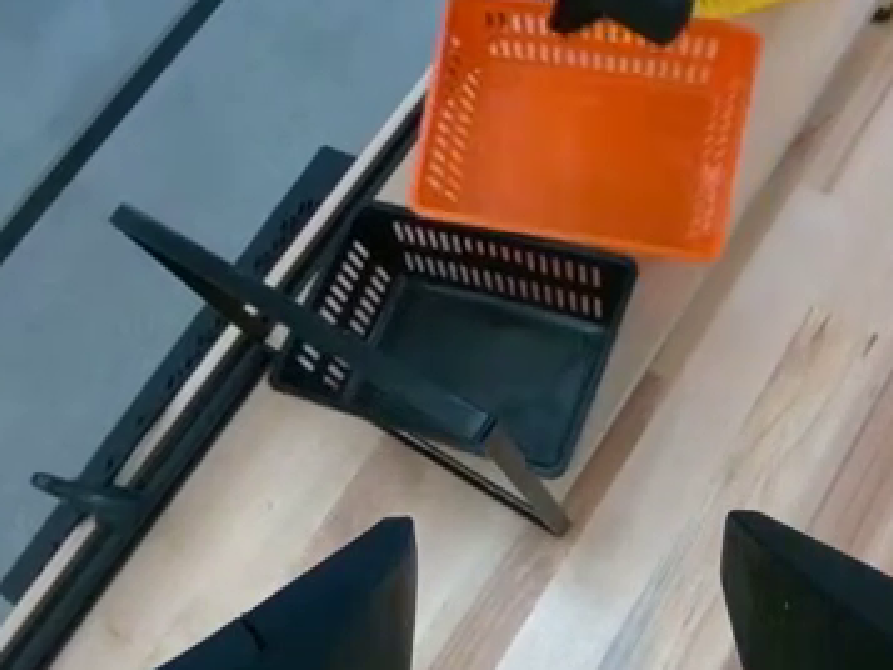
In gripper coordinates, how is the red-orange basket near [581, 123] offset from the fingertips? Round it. In gripper coordinates, the offset from the fingertips to the red-orange basket is 1 inch to the right, 2 inches up and 15 inches forward.
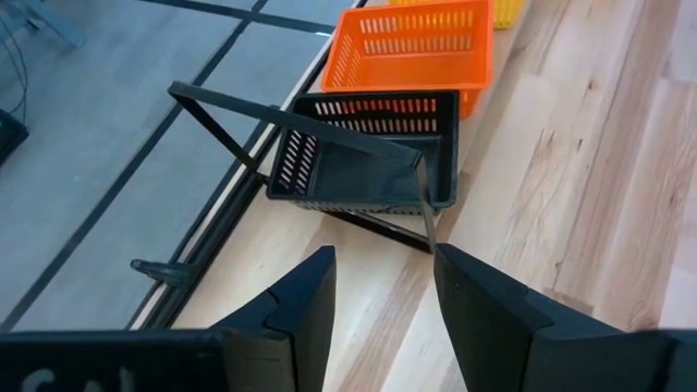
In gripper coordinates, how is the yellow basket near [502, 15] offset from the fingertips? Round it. In gripper coordinates, the offset from the fingertips to the yellow basket near [502, 15] is 7 inches to the right, 5 inches up and 15 inches forward.
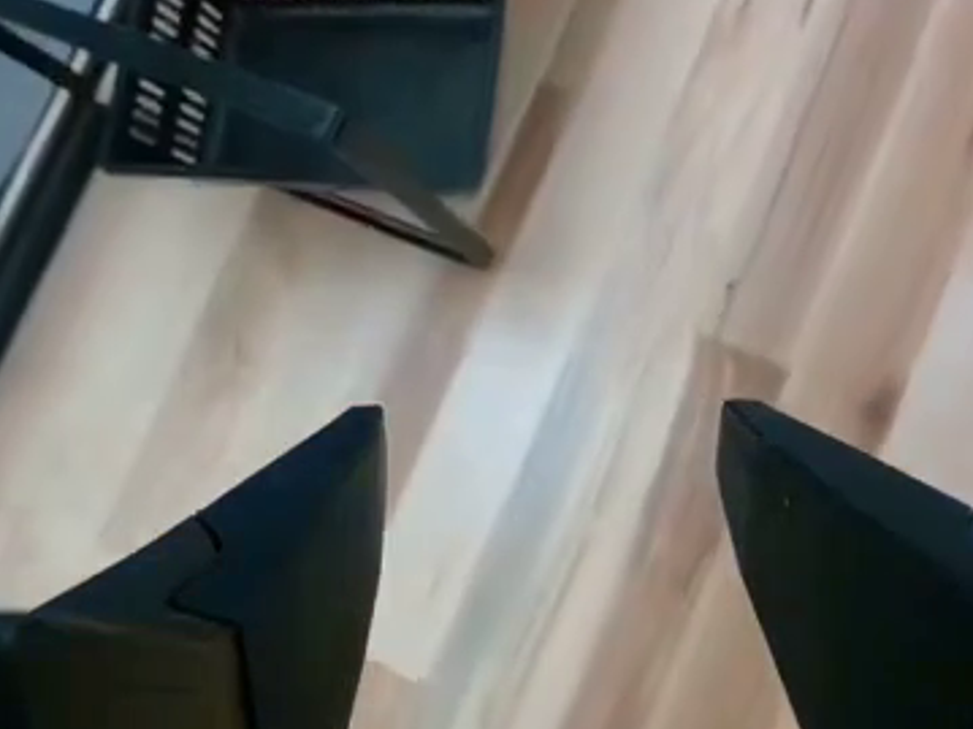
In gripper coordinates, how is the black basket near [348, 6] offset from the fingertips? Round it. In gripper coordinates, the offset from the fingertips to the black basket near [348, 6] is 3 inches to the left, 2 inches up and 13 inches forward.
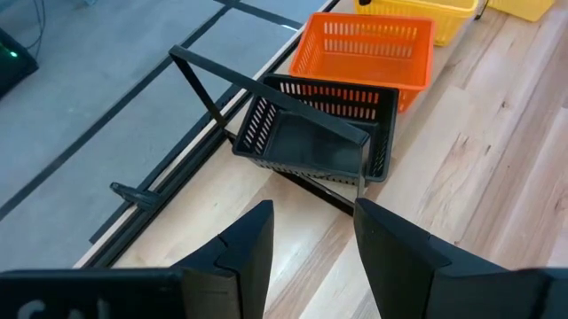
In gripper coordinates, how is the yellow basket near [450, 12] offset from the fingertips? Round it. In gripper coordinates, the offset from the fingertips to the yellow basket near [450, 12] is 8 inches to the right, 4 inches up and 12 inches forward.
